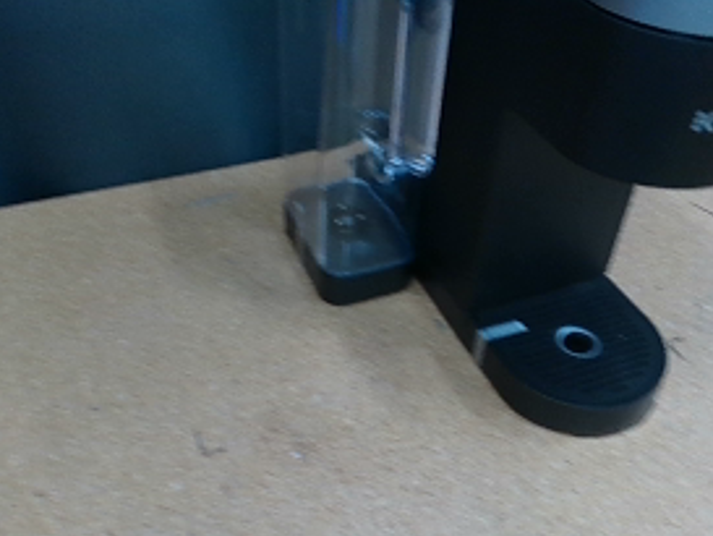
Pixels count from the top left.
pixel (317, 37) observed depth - 492 mm
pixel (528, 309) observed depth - 561 mm
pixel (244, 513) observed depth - 465 mm
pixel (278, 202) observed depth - 700 mm
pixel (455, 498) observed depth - 477 mm
